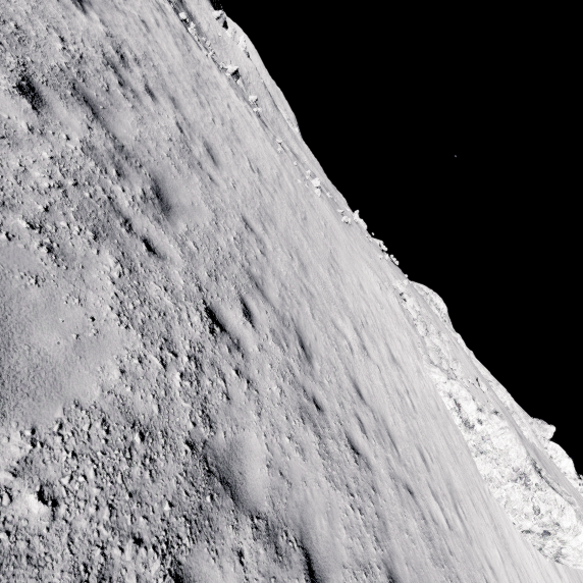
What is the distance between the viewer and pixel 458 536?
9.24m

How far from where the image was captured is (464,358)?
25.8 meters

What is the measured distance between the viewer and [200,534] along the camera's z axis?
2.90m

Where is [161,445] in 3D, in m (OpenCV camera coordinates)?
(-1.21, 1.44, 3.05)

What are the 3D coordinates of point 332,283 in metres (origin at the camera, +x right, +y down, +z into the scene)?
(1.60, -0.28, 12.44)

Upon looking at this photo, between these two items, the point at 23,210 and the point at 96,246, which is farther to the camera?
the point at 96,246

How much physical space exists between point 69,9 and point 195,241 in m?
5.35

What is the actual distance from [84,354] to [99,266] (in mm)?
1121

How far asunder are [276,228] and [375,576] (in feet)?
28.5

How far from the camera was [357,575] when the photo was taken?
4500mm

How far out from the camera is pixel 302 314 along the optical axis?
8313mm

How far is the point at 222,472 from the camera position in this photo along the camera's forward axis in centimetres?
351

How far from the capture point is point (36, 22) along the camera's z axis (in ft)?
17.3

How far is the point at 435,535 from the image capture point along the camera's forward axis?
795 centimetres

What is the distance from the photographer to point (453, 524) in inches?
371

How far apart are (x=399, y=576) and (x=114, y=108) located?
9515 mm

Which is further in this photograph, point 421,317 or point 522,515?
point 421,317

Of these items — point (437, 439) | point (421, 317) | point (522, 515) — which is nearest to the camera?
point (437, 439)

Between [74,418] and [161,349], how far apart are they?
125cm

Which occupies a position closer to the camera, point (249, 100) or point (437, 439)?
point (437, 439)

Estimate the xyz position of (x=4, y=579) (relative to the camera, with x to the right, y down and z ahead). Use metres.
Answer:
(-1.55, 1.56, 1.78)

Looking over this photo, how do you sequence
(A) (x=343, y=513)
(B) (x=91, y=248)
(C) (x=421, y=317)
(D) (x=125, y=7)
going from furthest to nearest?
1. (C) (x=421, y=317)
2. (D) (x=125, y=7)
3. (A) (x=343, y=513)
4. (B) (x=91, y=248)

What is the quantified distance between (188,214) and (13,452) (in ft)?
15.2
